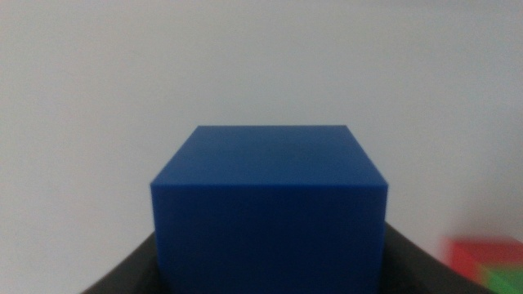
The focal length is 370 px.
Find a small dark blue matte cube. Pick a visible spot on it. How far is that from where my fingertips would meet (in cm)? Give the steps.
Where the fingertips would meet: pixel (277, 237), depth ≈ 11.9 cm
Small dark blue matte cube: pixel (270, 192), depth ≈ 9.1 cm
Forward = object depth - fingertip depth = 9.1 - 11.9 = -2.8 cm
Right of the fingertips ≈ -0.3 cm
Down from the fingertips ≈ -1.8 cm
Total distance = sqrt(forward^2 + right^2 + down^2) = sqrt((-2.8)^2 + (-0.3)^2 + (-1.8)^2) = 3.3 cm
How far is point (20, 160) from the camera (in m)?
0.28
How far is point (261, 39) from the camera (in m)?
0.26
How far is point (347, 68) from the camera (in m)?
0.26
